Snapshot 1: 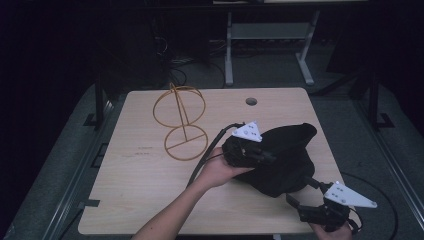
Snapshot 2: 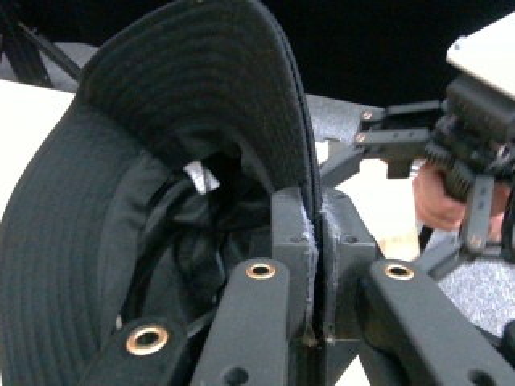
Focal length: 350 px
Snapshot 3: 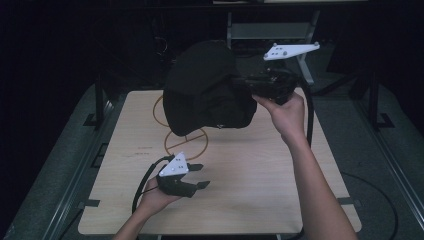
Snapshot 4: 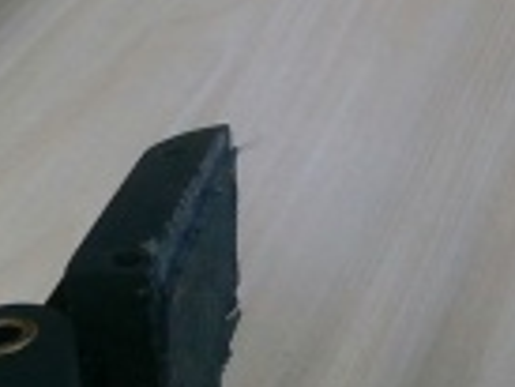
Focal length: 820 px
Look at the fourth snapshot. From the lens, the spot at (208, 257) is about 8.8cm away.
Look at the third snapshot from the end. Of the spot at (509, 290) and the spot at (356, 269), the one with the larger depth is the spot at (509, 290).
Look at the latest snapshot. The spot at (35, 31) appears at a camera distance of 27.3cm.
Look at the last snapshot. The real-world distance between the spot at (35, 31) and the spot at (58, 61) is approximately 1.7cm.
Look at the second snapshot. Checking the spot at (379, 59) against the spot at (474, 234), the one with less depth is the spot at (474, 234).
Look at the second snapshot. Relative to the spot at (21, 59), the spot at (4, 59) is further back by 25.1cm.
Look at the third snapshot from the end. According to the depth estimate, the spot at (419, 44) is 81.2cm from the camera.
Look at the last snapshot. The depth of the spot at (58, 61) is 26.3cm.
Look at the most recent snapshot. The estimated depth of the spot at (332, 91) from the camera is 24.2cm.
